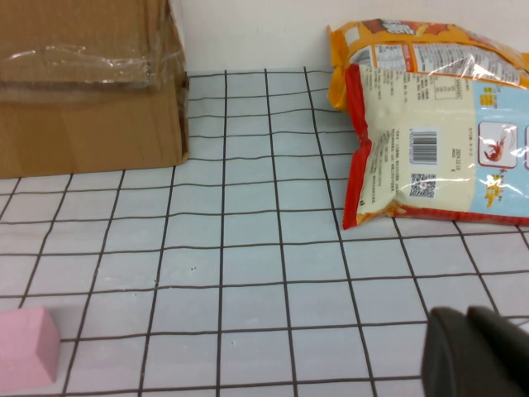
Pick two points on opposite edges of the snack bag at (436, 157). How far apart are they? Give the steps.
Physical span: about 12.0 cm
Endpoints: (436, 75), (436, 217)
Span in pixels = 217 - 75 = 142 px
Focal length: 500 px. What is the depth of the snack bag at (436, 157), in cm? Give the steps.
Distance = focal length * physical span / span in pixels = 500 * 12.0 / 142 = 42.3 cm
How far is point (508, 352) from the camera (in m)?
0.09
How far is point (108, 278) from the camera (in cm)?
38.9
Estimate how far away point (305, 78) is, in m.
0.61
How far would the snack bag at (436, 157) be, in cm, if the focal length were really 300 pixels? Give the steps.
Distance = focal length * physical span / span in pixels = 300 * 12.0 / 142 = 25.4 cm
